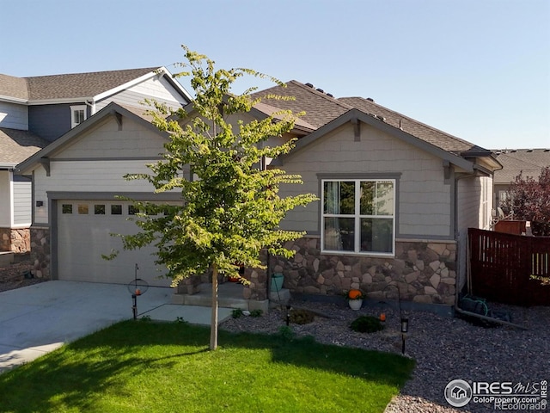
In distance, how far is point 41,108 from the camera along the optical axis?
68.9 feet

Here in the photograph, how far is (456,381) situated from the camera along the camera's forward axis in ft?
21.4

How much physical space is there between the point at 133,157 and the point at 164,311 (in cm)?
441

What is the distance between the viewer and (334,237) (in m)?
10.7

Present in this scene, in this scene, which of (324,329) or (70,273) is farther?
(70,273)

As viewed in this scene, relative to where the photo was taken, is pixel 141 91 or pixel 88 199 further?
pixel 141 91

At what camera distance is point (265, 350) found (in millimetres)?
7508

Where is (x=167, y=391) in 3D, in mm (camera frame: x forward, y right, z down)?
(6145, -1401, 2406)

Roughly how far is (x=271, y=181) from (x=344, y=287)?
13.5ft

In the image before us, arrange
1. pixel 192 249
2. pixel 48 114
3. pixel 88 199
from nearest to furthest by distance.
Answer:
pixel 192 249, pixel 88 199, pixel 48 114

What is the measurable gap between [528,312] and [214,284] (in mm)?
7126

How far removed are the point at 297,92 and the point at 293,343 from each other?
9992 millimetres

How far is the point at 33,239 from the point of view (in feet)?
43.9

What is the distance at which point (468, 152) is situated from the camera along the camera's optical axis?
34.0 ft

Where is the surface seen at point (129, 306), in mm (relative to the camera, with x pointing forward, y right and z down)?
(10281, -3167, 2176)

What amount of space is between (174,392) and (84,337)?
9.39ft

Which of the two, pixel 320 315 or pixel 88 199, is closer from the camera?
pixel 320 315

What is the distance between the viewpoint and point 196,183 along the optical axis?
22.4 ft

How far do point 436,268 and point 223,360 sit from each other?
501 centimetres

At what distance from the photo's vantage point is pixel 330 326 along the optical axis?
896 centimetres

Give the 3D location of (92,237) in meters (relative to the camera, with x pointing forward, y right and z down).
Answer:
(12.95, -5.00, 0.86)

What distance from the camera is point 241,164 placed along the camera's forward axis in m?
7.12

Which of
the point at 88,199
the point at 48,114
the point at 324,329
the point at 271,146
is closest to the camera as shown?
the point at 324,329
